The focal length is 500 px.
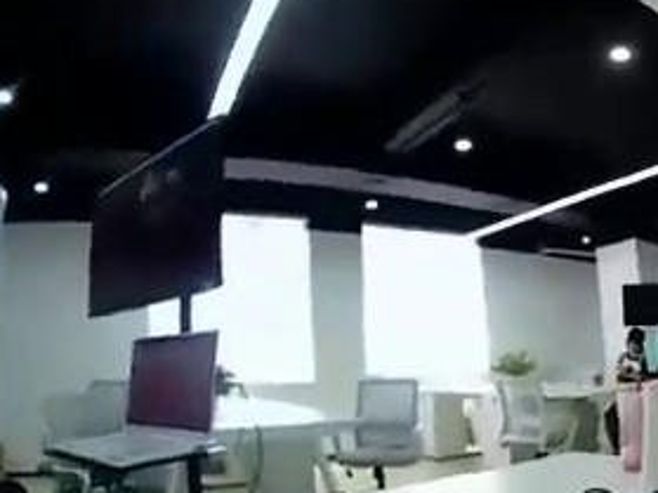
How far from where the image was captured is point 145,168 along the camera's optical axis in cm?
118.1

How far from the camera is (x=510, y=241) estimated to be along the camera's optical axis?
19.312 ft

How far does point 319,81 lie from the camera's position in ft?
11.211

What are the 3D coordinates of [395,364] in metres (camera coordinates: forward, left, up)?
(5.144, -0.698, -1.245)

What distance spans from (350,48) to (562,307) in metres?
4.351

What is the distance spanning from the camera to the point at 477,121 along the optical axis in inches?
152.54

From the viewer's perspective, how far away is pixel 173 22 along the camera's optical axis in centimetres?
262.4

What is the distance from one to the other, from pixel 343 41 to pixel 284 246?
2.524m

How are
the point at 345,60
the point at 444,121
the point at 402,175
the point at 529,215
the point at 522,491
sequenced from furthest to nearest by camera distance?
1. the point at 529,215
2. the point at 402,175
3. the point at 444,121
4. the point at 345,60
5. the point at 522,491

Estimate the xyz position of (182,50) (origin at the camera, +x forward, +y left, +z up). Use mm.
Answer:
(2893, 928, 1262)

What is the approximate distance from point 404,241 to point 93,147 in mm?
3473

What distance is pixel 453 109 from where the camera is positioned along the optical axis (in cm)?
366.2

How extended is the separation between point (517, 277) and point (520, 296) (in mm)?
241

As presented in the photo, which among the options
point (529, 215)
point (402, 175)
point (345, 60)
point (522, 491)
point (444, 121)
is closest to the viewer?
point (522, 491)

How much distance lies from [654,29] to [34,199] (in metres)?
5.252

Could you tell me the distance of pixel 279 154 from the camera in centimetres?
419.6

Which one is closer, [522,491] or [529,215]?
[522,491]

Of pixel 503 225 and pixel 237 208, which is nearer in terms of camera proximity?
pixel 237 208

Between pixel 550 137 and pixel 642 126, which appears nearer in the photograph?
pixel 642 126

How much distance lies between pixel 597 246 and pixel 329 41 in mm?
4727

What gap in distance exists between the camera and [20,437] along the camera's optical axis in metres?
3.617

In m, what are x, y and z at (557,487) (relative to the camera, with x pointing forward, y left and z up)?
(0.819, -0.449, -0.462)

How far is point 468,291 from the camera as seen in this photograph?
5.746 meters
